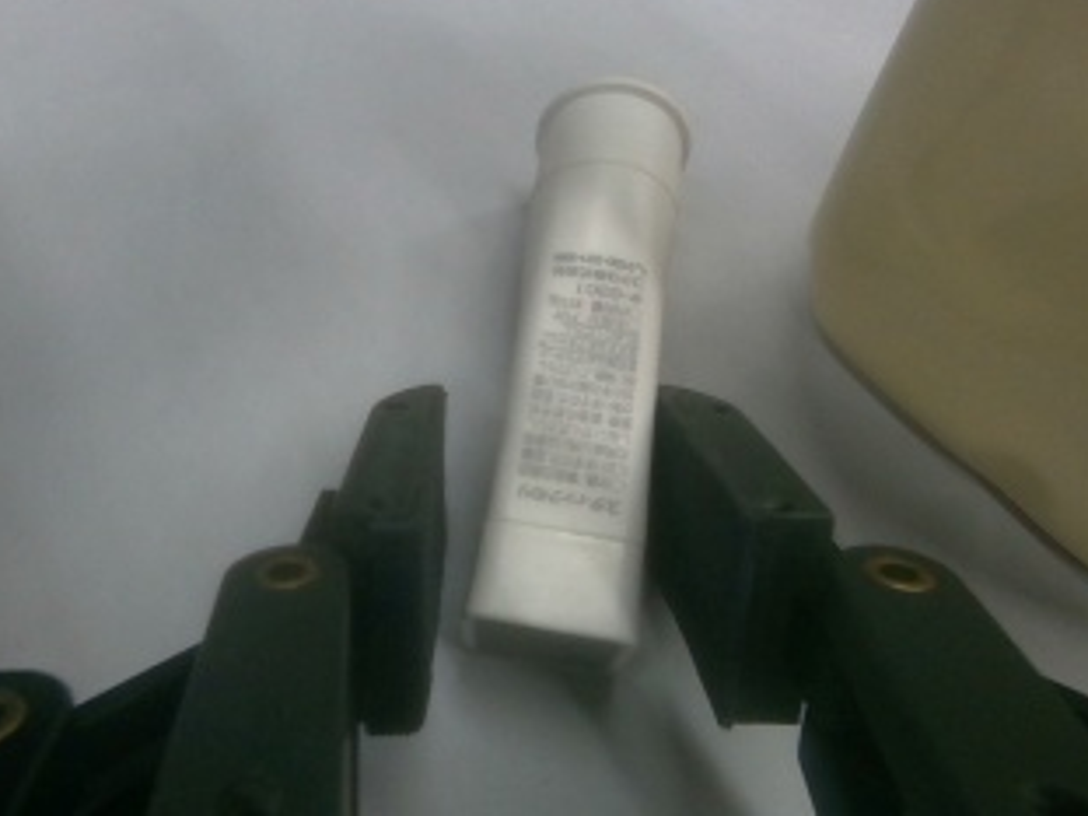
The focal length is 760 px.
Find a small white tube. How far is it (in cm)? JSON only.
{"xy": [585, 365], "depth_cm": 10.1}
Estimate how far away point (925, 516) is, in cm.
11.2
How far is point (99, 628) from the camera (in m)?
0.103
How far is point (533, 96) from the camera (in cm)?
16.3
